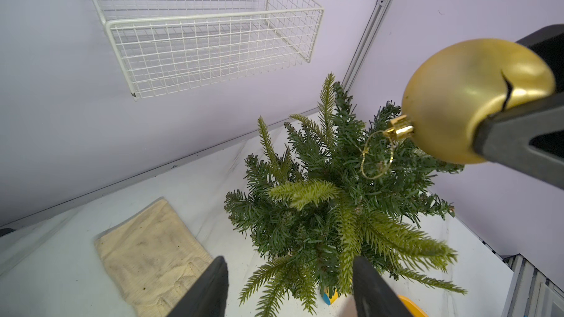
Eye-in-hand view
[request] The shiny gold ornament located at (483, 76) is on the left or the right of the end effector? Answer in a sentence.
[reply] To center on the shiny gold ornament located at (483, 76), the arm must translate right.
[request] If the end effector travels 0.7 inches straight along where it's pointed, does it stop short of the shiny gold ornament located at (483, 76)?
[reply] yes
